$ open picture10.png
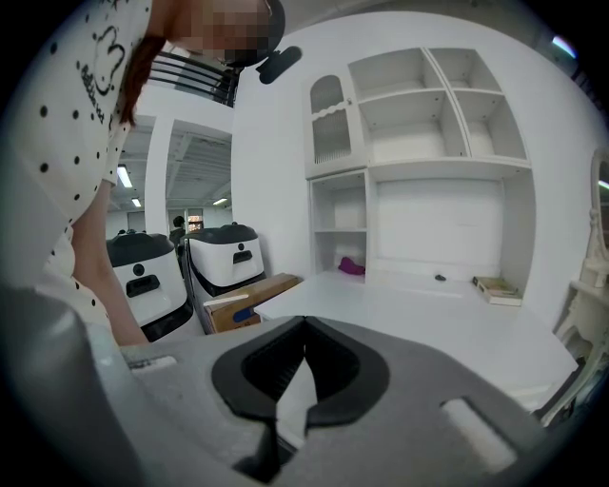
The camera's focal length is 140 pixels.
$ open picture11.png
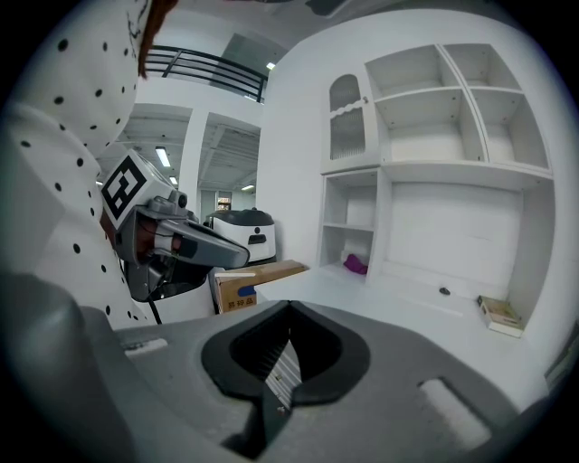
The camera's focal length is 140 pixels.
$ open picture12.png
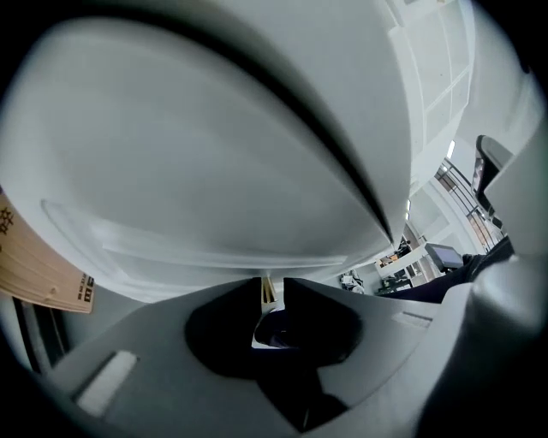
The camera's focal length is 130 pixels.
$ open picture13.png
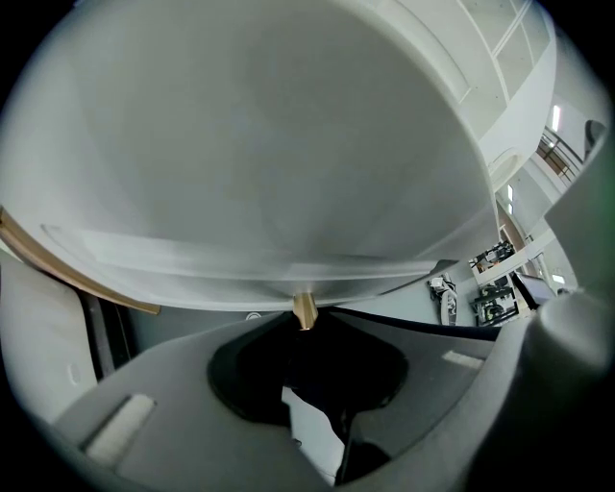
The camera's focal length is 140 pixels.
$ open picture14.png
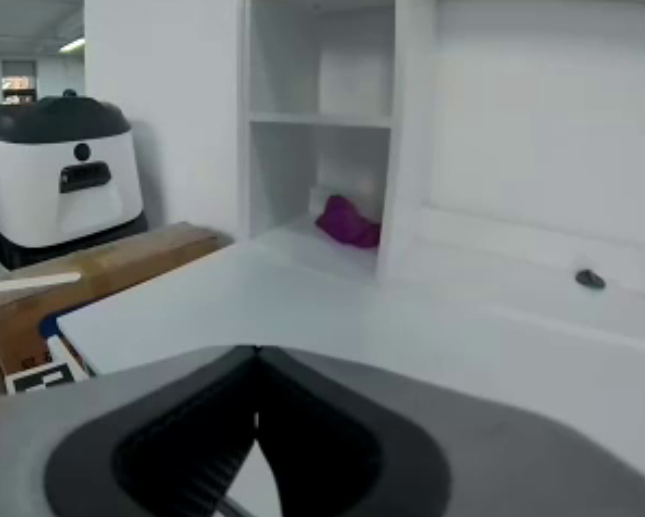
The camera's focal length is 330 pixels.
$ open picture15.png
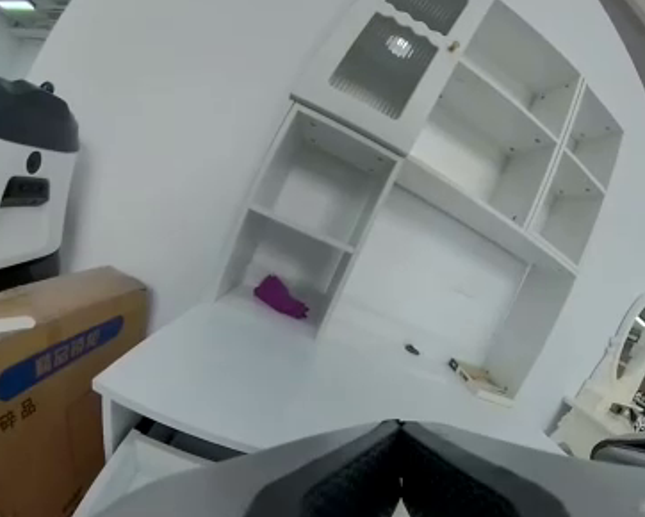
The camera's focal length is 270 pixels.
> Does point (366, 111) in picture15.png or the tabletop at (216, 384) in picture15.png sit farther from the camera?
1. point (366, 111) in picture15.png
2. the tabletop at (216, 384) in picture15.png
1
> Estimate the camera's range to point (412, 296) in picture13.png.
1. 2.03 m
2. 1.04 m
2
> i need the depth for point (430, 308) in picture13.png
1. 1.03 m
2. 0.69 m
1
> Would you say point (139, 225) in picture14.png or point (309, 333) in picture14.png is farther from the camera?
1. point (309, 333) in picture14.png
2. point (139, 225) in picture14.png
2
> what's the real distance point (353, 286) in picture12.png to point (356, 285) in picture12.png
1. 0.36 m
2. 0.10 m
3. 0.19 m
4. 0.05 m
4
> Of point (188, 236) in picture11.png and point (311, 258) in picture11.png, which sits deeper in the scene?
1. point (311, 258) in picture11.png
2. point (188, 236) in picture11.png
1
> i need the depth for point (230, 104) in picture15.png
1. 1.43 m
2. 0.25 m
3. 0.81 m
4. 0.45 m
3
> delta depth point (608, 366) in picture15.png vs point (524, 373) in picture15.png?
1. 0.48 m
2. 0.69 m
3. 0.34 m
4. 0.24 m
4
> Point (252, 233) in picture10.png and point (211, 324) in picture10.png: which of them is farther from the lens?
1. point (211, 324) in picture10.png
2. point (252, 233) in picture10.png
2
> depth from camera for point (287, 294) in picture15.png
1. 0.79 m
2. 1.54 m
1
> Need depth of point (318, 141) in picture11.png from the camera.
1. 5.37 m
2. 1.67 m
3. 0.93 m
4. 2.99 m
3
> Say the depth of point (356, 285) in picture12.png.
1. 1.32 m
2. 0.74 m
1
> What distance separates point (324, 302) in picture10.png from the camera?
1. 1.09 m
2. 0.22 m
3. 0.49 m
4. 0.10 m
3
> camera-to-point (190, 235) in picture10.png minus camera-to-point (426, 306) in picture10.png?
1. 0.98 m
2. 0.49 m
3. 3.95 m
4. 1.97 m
2
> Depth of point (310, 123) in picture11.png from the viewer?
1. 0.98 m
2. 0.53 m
1
